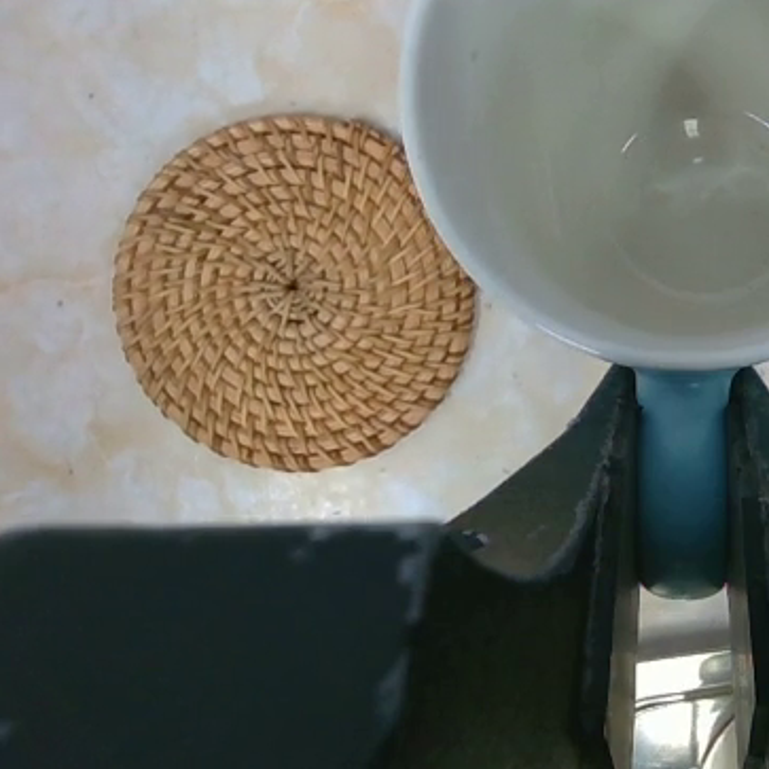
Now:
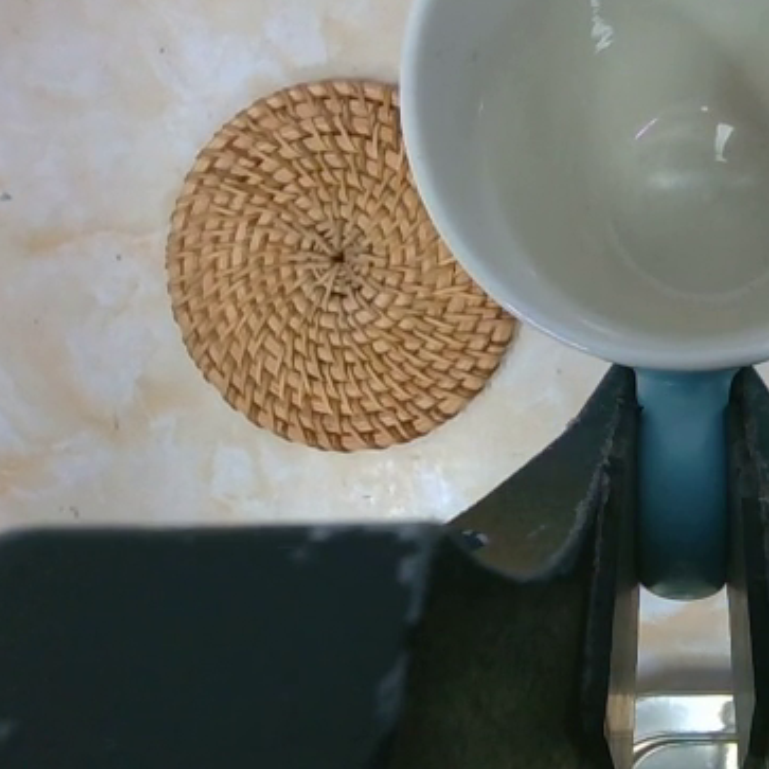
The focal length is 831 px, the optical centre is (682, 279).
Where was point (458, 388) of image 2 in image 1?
[421, 400]
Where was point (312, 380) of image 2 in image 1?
[274, 405]
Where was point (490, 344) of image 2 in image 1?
[448, 355]
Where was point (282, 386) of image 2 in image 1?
[244, 414]
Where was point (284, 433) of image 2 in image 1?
[250, 459]
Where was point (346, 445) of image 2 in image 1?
[313, 465]
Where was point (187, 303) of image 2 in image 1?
[139, 343]
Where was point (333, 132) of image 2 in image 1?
[277, 166]
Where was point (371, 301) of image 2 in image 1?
[328, 325]
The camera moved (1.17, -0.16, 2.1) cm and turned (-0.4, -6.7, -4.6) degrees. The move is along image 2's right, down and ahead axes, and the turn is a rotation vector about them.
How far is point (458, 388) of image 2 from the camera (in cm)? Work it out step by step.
Same point in image 1: (421, 400)
Lens distortion: small
Corrected for the turn = (421, 400) rotated by (0.4, 6.7, 4.6) degrees = (516, 374)
Shift in x = 516 - 458 = 58 px
Pixels from centre = 516 - 682 = -166 px
Depth = (focal length * move right - pixels from centre * move ahead) / shift = (831 * 1.17 - (-166) * 2.1) / 58 = (972.27 - (-348.6)) / 58 = 1320.87 / 58 = 22.8 cm
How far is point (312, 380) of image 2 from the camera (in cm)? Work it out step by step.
Same point in image 1: (274, 405)
Lens distortion: small
Corrected for the turn = (274, 405) rotated by (0.4, 6.7, 4.6) degrees = (381, 365)
Shift in x = 381 - 312 = 69 px
Pixels from centre = 381 - 682 = -301 px
Depth = (focal length * move right - pixels from centre * move ahead) / shift = (831 * 1.17 - (-301) * 2.1) / 69 = (972.27 - (-632.1)) / 69 = 1604.37 / 69 = 23.3 cm
